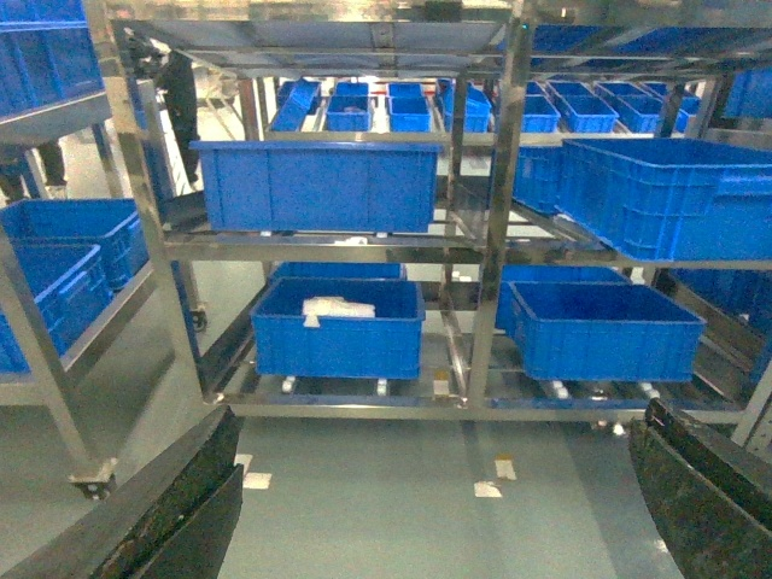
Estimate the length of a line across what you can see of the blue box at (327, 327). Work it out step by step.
Actual size ≈ 39.6 cm
Edges: (253, 326), (420, 329)
Size in pixels = sqrt((420 - 253)^2 + (329 - 326)^2) = 167 px
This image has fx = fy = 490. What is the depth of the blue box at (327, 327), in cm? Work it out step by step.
Distance = focal length * actual size / size in pixels = 490 * 39.6 / 167 = 116.2 cm
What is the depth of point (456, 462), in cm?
132.6
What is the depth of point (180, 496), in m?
0.08
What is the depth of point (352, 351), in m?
1.18
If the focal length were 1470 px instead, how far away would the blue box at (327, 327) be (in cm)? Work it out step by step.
Distance = focal length * actual size / size in pixels = 1470 * 39.6 / 167 = 348.6 cm
